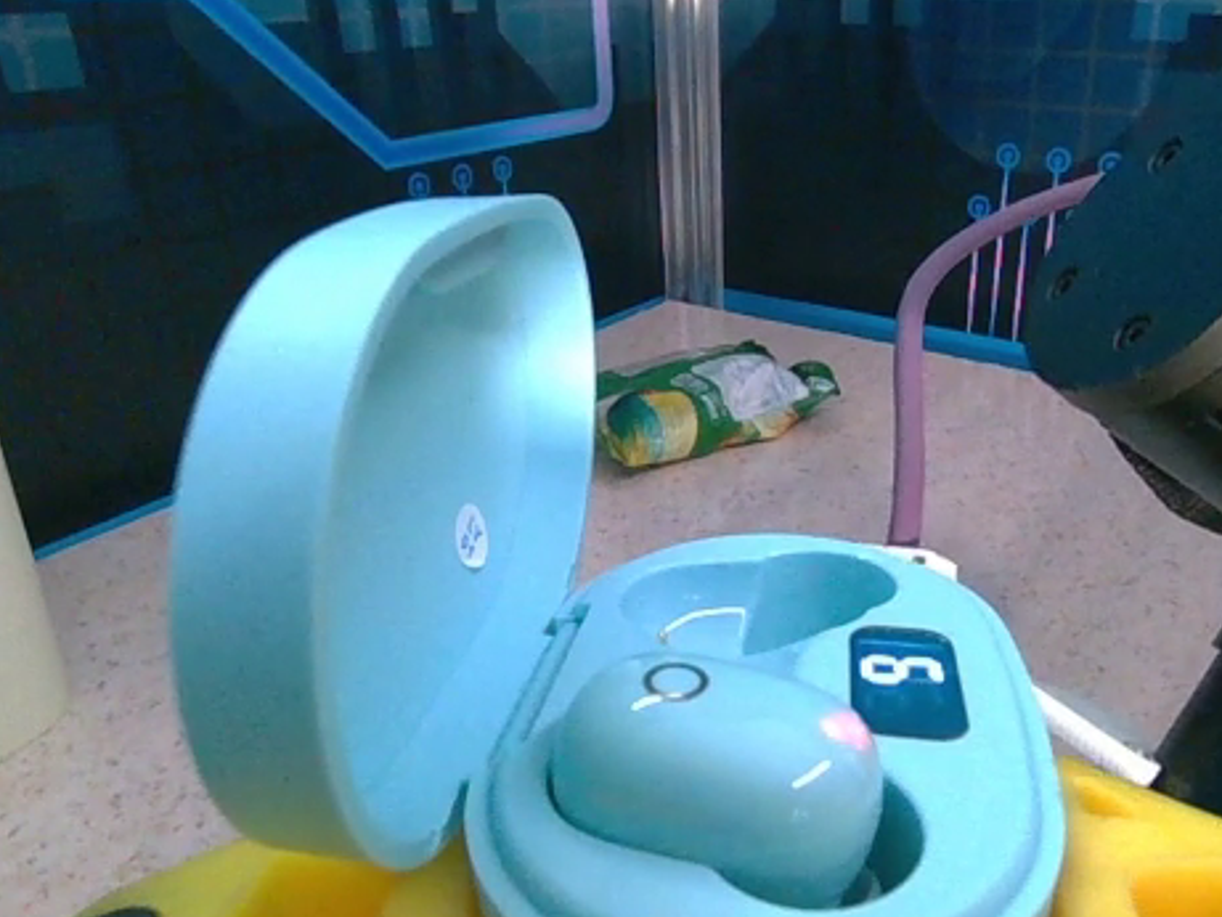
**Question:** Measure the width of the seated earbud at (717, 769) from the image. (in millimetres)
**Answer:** 13 mm.

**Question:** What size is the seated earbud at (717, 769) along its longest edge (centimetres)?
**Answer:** 2.0 cm.

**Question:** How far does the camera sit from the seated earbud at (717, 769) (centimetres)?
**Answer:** 6.0 cm.

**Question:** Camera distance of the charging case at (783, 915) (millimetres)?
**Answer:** 55 mm.

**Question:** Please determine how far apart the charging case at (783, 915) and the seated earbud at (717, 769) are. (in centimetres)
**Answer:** 0.9 cm.

